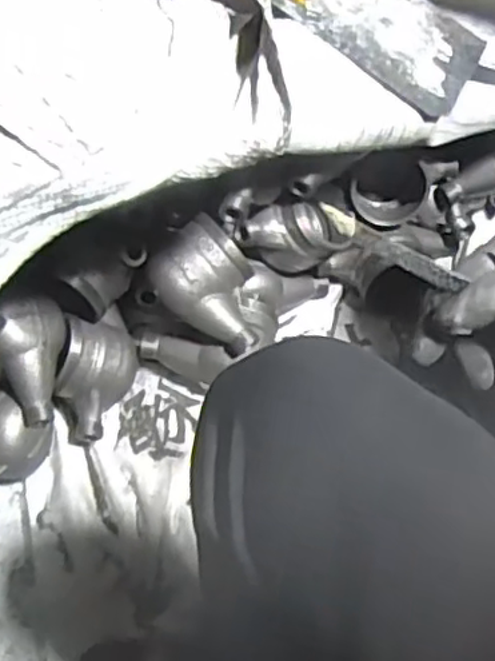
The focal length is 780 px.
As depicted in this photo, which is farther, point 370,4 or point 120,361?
point 120,361

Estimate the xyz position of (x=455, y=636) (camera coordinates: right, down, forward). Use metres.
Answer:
(0.088, 0.128, 0.327)

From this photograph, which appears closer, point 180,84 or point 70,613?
point 180,84

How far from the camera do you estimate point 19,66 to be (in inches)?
16.36

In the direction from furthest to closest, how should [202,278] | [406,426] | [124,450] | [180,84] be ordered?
[124,450] > [202,278] > [180,84] > [406,426]

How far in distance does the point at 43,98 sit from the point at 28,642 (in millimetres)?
476

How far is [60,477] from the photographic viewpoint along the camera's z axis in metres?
0.737

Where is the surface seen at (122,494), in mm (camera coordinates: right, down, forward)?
(-116, 152, 730)

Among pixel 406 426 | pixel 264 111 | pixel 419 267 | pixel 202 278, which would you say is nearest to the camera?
pixel 406 426

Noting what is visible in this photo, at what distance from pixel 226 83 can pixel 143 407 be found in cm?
32.6

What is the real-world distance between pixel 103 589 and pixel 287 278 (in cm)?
33.4

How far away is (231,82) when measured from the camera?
1.887 feet

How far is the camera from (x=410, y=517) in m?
0.333

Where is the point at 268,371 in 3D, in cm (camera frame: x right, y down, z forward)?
(1.0, 1.8, 34.9)

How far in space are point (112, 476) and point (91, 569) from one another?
3.37 inches

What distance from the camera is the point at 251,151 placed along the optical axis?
19.48 inches

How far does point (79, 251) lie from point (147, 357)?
0.131 metres

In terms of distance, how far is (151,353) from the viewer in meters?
0.743

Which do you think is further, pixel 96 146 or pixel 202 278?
pixel 202 278

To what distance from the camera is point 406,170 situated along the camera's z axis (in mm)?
727

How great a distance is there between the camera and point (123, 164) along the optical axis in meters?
0.468

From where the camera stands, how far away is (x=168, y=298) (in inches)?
27.27
